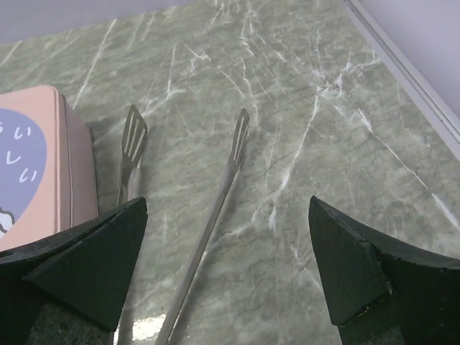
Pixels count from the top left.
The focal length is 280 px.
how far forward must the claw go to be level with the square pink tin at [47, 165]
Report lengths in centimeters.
around 6.4 centimeters
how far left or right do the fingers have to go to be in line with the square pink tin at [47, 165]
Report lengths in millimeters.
146 millimeters to the left
